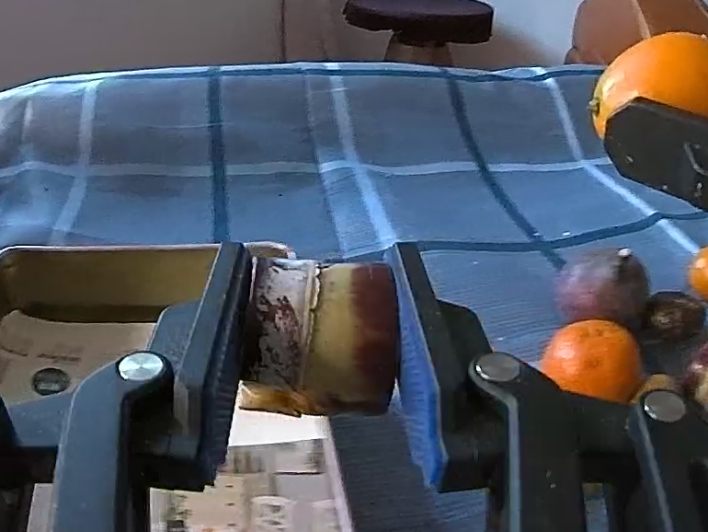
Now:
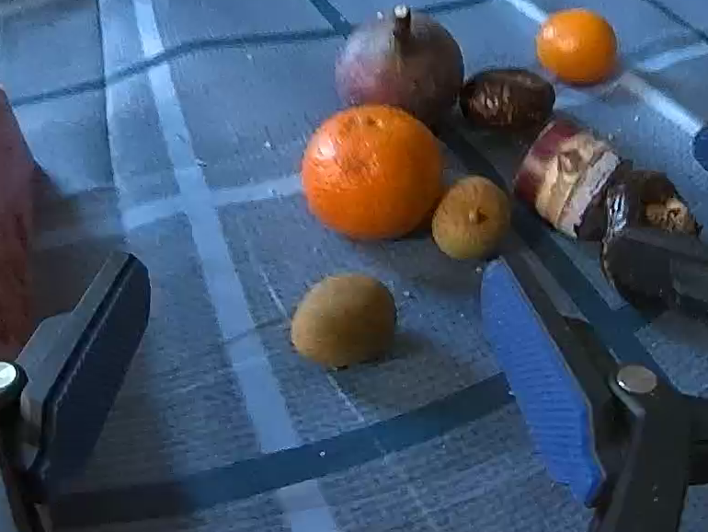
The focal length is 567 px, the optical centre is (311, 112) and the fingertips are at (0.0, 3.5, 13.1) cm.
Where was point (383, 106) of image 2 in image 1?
[605, 321]
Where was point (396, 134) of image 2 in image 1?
[618, 343]
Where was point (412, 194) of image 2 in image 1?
[626, 386]
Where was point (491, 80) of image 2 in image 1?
[665, 302]
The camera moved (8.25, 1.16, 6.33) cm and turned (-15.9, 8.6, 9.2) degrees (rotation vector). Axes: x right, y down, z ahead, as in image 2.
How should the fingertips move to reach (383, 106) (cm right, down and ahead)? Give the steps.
Same point in image 1: (605, 321)
Lens distortion: too large to triangulate
Depth: about 19.3 cm
Right of the camera = (x - centre x) * depth / focal length = (383 - 311) * 19.3 / 567 = 2.5 cm
Down from the camera = (y - centre y) * depth / focal length = (106 - 112) * 19.3 / 567 = -0.2 cm
Offset = (right, down, depth) - fingertips = (2.5, -0.2, 19.3) - (0.0, 3.5, 13.1) = (2.5, -3.7, 6.2) cm
Would closing now pinch that exact spot? no
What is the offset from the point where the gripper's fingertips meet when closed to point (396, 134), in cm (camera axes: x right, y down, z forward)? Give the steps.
Same point in image 1: (618, 343)
Lens distortion: too large to triangulate
Depth: about 17.8 cm
Right of the camera = (x - centre x) * depth / focal length = (396 - 311) * 17.8 / 567 = 2.7 cm
Down from the camera = (y - centre y) * depth / focal length = (134 - 112) * 17.8 / 567 = 0.7 cm
Offset = (right, down, depth) - fingertips = (2.7, 0.7, 17.8) - (0.0, 3.5, 13.1) = (2.7, -2.8, 4.7) cm
Would closing now pinch that exact spot? no
